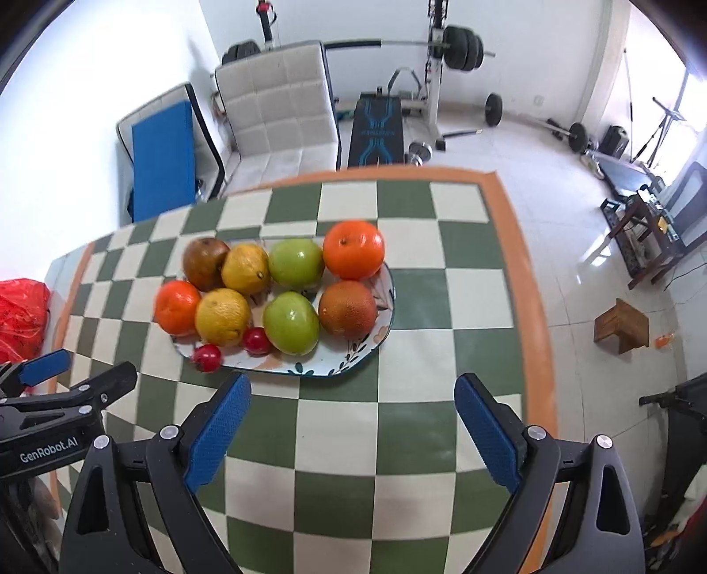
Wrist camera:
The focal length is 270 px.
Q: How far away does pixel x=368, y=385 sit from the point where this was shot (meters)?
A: 0.267 meters
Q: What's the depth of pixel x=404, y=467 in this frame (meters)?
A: 0.228 meters
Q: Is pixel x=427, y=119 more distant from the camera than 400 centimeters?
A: no
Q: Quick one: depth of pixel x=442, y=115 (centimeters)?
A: 172.5 centimeters
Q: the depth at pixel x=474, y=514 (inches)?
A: 7.7 inches
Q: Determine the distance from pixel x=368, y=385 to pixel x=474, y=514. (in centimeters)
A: 18.9 centimeters
